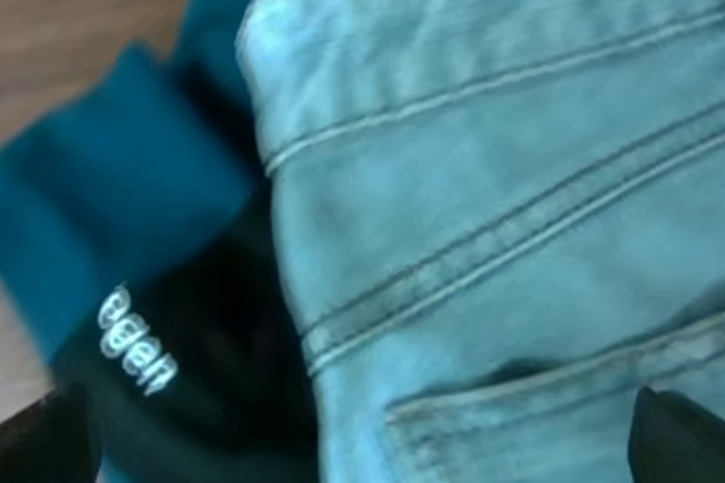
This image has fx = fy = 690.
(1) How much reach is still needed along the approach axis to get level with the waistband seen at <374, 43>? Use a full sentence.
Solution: In the gripper's forward direction, the gap from the tips to the waistband seen at <374, 43> measures 83mm.
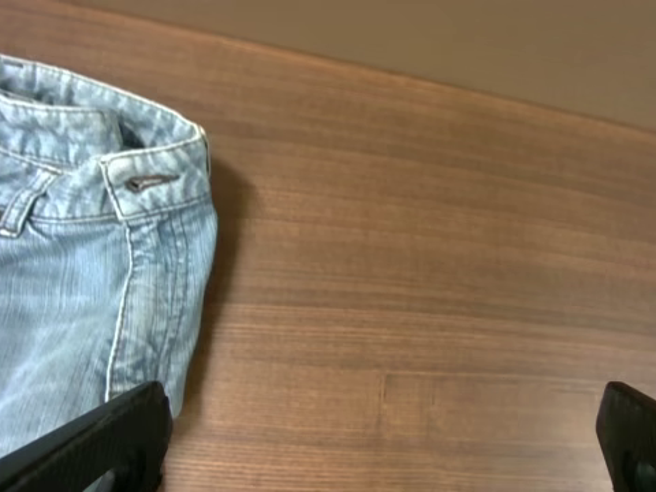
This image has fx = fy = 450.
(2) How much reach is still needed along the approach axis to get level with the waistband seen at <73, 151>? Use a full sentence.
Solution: In the gripper's forward direction, the gap from the tips to the waistband seen at <73, 151> measures 205mm.
